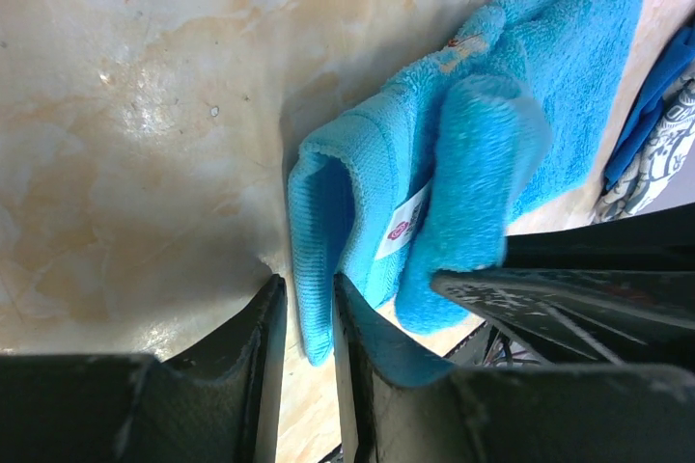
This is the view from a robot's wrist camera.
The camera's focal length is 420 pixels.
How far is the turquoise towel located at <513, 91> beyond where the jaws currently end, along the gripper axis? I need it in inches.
1.2 inches
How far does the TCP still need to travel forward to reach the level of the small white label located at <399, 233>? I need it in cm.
1.1 centimeters
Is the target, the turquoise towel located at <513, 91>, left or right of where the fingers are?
right
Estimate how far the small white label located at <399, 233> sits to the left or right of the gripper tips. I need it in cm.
right by 3.1 centimeters
